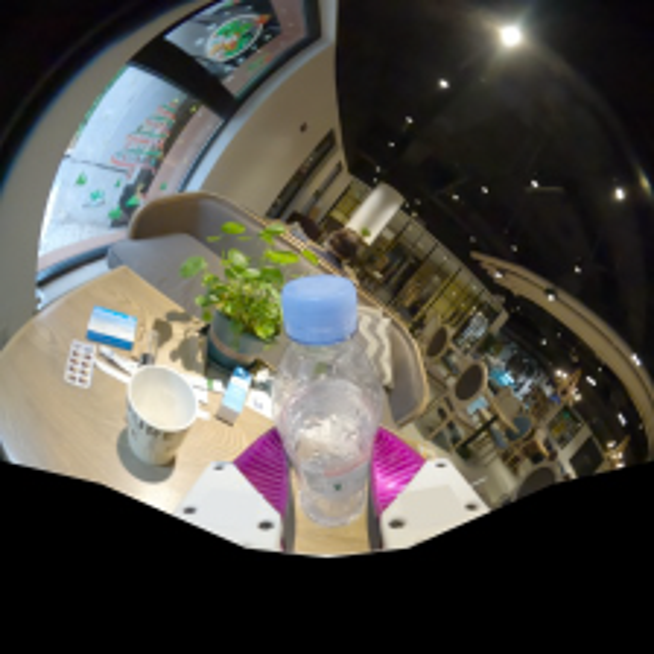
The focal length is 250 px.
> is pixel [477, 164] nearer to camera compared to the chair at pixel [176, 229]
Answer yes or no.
No.
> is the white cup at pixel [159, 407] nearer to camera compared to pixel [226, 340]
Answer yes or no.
Yes.
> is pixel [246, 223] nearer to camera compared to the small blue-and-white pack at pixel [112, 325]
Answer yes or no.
No.
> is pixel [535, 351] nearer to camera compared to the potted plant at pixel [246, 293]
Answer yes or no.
No.
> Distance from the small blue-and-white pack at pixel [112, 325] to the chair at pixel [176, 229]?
Estimated: 109.0 centimetres.
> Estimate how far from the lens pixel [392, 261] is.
It's roughly 554.3 centimetres from the lens.
